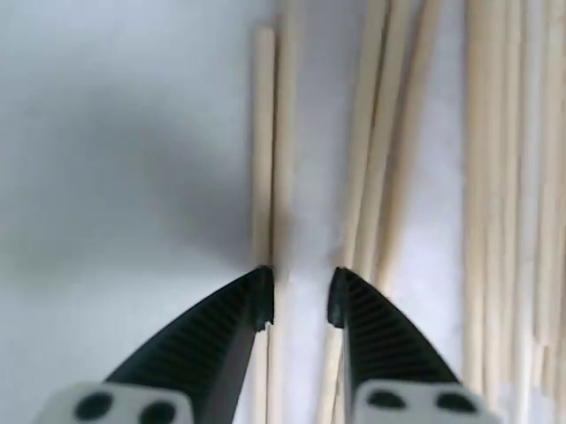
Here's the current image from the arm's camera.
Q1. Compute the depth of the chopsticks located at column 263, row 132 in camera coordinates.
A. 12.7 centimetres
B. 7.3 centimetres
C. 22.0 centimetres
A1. A

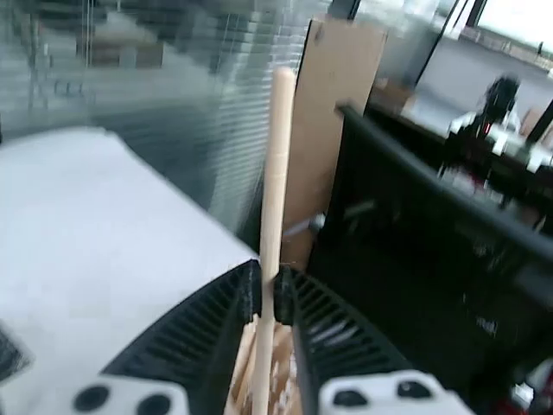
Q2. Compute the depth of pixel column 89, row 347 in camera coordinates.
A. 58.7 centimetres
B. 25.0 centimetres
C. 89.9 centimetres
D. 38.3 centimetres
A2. D

